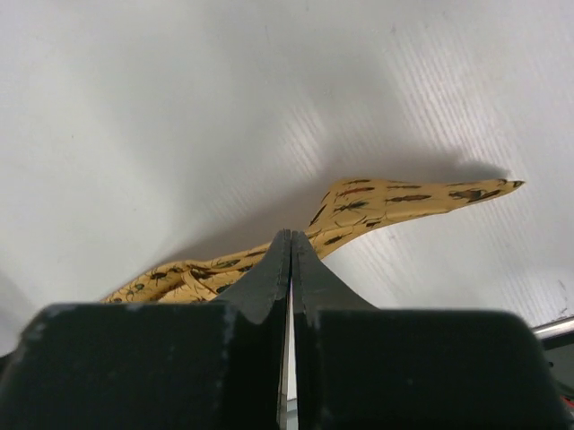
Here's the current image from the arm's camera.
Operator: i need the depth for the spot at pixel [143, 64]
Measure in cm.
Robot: Close to 27.6 cm.
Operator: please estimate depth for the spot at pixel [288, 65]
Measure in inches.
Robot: I'd say 10.1 in.
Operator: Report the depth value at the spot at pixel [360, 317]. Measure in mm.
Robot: It's 33 mm away.
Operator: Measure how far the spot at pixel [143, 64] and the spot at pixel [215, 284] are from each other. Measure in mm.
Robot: Best guess: 191 mm.
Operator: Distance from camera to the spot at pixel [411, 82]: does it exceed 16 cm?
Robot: yes
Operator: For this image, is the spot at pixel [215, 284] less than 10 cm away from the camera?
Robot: no
